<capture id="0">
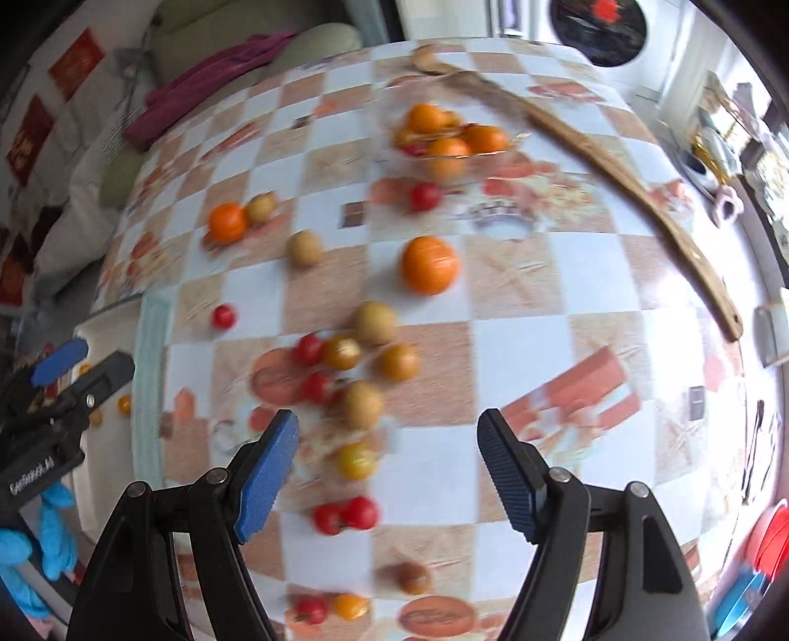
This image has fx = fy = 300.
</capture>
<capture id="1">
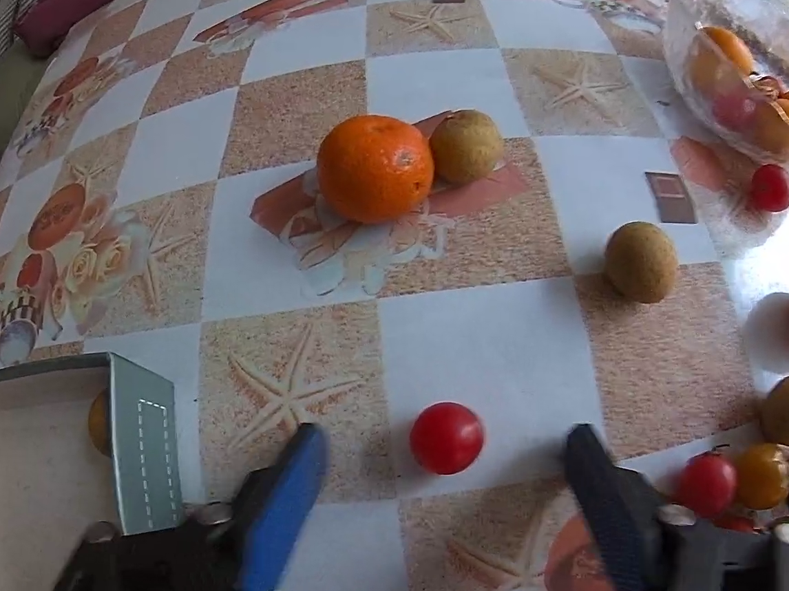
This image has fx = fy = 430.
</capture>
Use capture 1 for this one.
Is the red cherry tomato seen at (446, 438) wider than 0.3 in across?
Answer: yes
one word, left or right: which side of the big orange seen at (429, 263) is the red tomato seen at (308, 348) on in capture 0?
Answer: left
